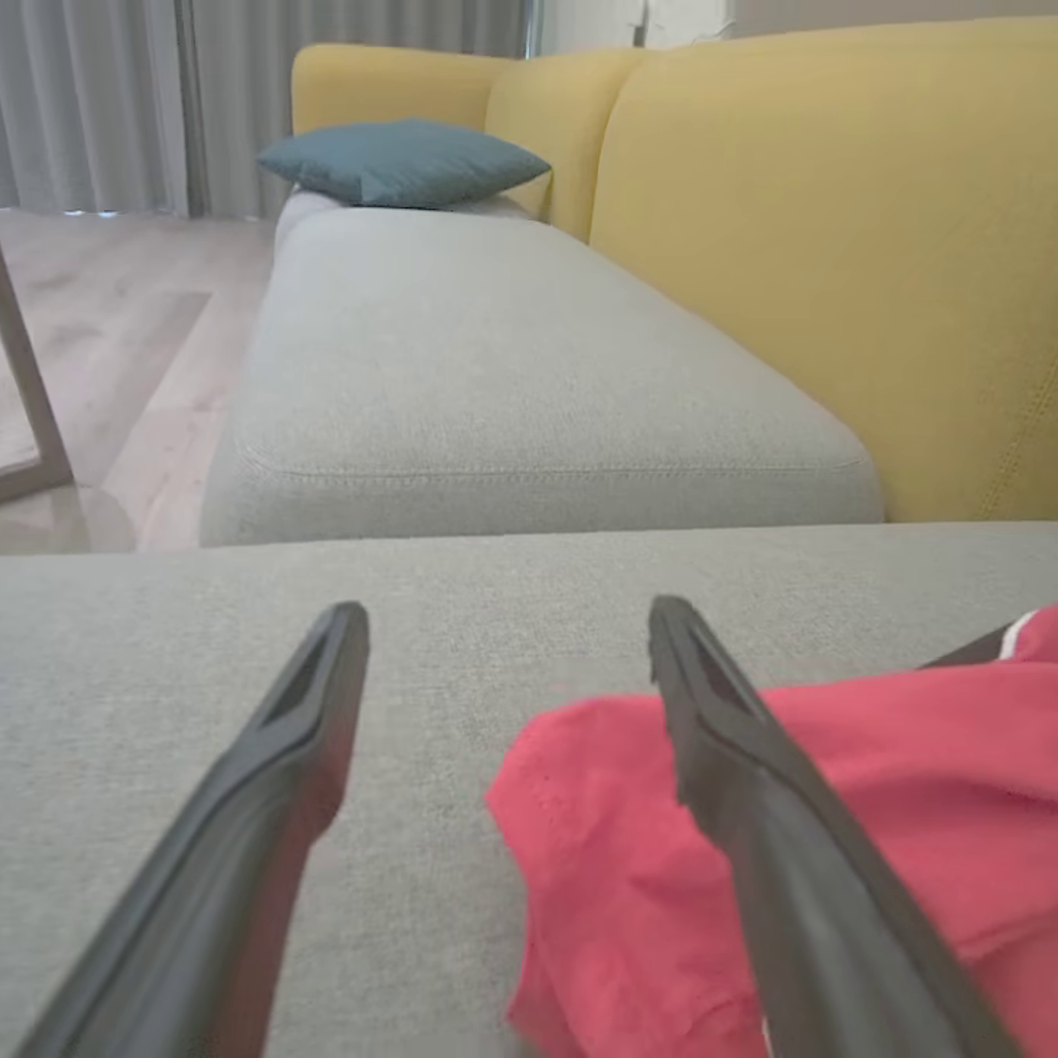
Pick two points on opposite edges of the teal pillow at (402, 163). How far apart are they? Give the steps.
True size ≈ 63.6 cm
Endpoints: (260, 163), (547, 163)
Apparent size = 547 − 260 = 287 px
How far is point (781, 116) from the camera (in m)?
0.81
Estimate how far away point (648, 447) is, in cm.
55.3
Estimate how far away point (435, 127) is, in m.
1.62
